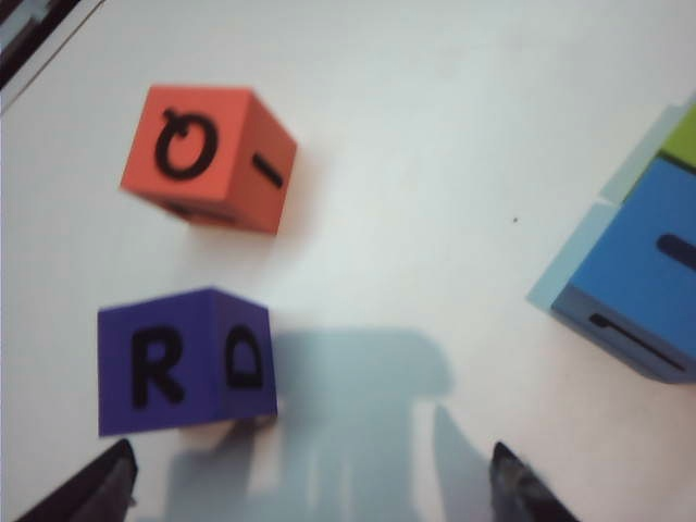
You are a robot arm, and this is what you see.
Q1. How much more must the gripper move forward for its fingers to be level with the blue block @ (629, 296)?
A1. About 6.4 centimetres.

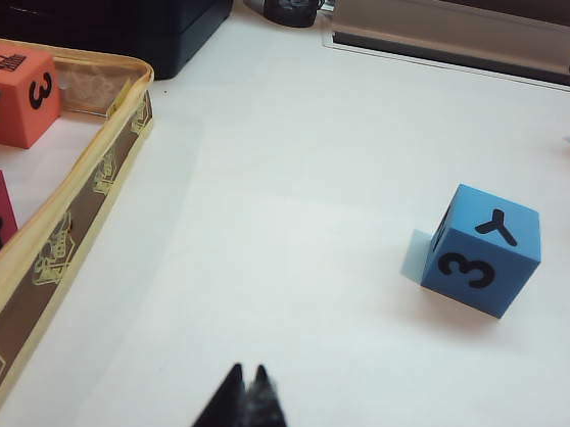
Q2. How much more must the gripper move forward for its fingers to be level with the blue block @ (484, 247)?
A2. About 15.0 centimetres.

